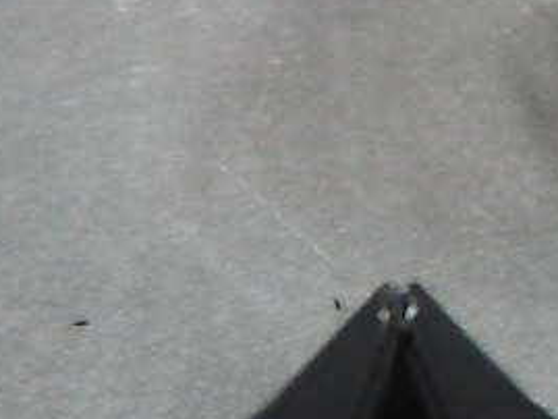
Q: How far does the camera sit from the spot at pixel [525, 337]? I need it in cm.
A: From the viewpoint of this photo, the spot at pixel [525, 337] is 26.0 cm away.
Q: How much distance separates the camera from the spot at pixel [206, 25]? I need it in cm.
A: Judging by eye, the spot at pixel [206, 25] is 40.6 cm from the camera.
Q: is the spot at pixel [7, 272] nearer to camera compared to the spot at pixel [187, 46]
Reply YES or NO.
A: YES
